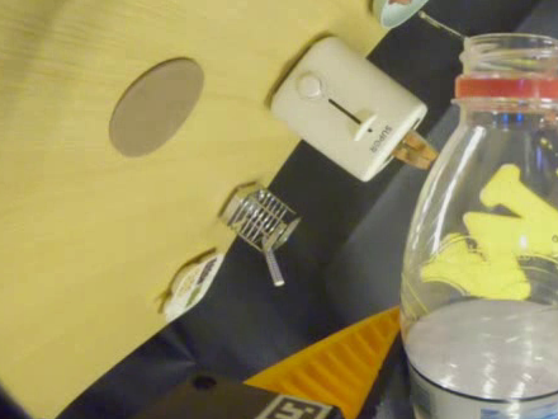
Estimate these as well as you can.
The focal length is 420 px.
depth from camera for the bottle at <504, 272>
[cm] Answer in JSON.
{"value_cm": 8.9}

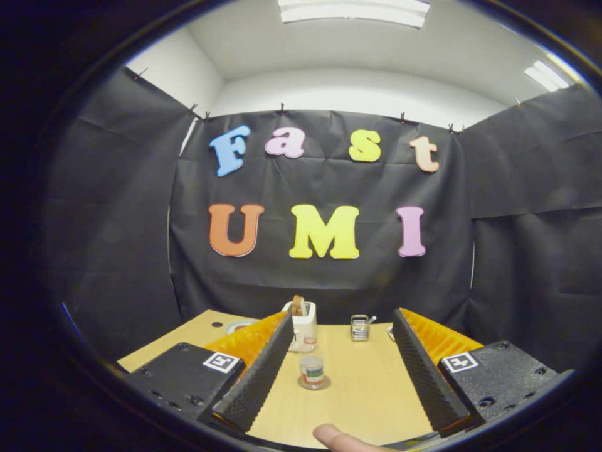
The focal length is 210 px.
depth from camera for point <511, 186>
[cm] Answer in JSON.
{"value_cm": 61.1}

